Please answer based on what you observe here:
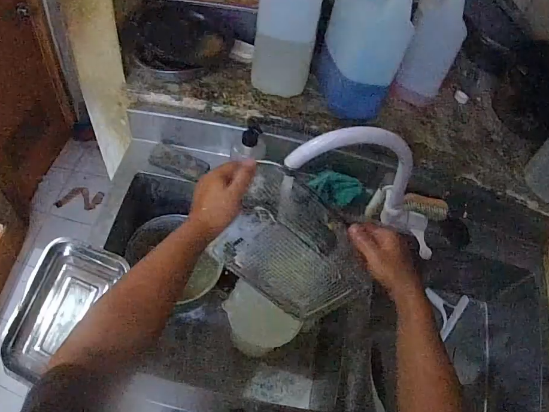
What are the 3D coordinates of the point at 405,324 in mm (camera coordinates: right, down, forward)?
(184, 158, 465)

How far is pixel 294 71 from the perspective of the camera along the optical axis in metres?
0.687

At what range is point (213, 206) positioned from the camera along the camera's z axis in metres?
0.488

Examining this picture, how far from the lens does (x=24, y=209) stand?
4.934 ft

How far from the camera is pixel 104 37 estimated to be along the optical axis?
648 mm

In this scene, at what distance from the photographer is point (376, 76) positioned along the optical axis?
656 millimetres

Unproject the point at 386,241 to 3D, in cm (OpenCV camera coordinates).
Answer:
(16.3, 4.9, 51.7)

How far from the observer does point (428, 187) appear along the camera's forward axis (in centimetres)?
83.3

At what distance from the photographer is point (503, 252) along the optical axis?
2.881ft

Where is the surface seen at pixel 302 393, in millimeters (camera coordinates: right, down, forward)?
(74, 440, 789)

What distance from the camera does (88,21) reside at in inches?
24.36

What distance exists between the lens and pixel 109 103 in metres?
0.789
